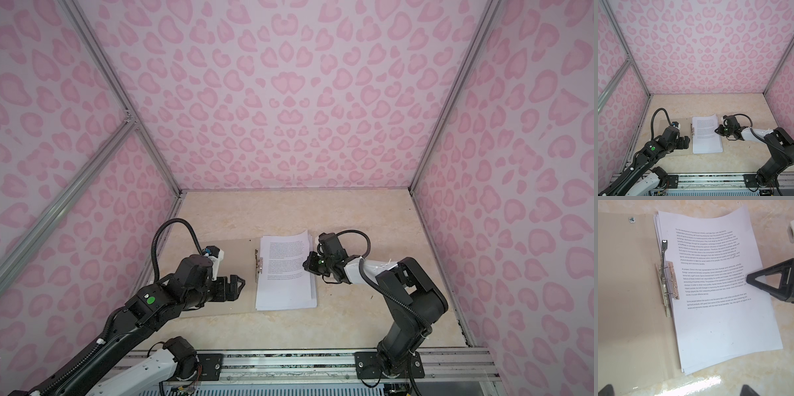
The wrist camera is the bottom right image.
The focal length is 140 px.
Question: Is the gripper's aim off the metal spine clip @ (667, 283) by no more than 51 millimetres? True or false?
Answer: True

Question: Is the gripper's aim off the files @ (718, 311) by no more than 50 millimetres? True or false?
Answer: False

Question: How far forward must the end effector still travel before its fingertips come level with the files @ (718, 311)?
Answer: Estimated 20.9 centimetres.

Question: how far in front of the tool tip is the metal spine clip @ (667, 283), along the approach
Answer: It's 19.7 centimetres.

